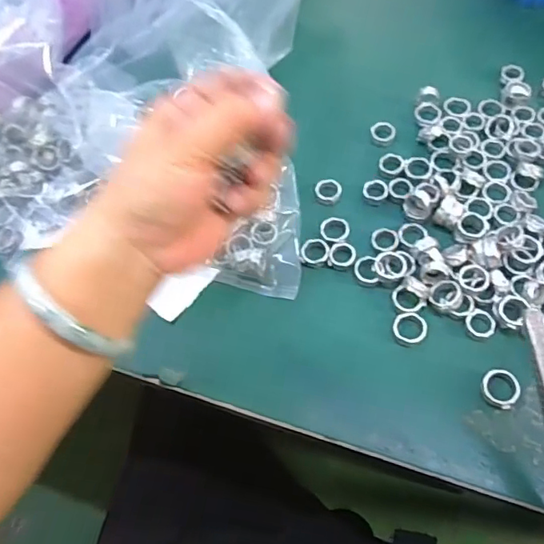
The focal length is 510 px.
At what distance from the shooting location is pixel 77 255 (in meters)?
0.244

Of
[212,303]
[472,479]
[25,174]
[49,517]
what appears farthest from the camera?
[49,517]

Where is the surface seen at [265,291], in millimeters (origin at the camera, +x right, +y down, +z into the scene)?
(-2, 15, 377)

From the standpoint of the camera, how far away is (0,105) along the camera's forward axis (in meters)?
0.419

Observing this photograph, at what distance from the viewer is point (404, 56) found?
475mm

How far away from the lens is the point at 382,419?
0.326m

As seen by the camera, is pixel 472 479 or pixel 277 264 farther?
pixel 277 264

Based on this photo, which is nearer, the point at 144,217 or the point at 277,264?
the point at 144,217

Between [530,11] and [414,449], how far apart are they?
453 mm

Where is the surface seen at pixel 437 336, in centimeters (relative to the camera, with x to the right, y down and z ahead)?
(11.8, 4.6, 34.5)

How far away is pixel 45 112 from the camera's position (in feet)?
1.451

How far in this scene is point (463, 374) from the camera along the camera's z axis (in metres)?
0.330

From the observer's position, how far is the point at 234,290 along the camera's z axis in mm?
382

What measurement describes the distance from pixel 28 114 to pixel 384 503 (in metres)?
0.862

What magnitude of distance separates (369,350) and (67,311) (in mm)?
195

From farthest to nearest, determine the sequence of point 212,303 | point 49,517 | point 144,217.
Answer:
1. point 49,517
2. point 212,303
3. point 144,217

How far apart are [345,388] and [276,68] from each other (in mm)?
300

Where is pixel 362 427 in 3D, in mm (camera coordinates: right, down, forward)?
(61, 103, 327)

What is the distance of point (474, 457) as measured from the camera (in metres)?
0.308

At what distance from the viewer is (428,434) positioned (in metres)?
0.315

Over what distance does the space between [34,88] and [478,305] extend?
0.382 meters

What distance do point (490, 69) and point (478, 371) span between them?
29.4 centimetres

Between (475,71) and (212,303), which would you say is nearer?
(212,303)
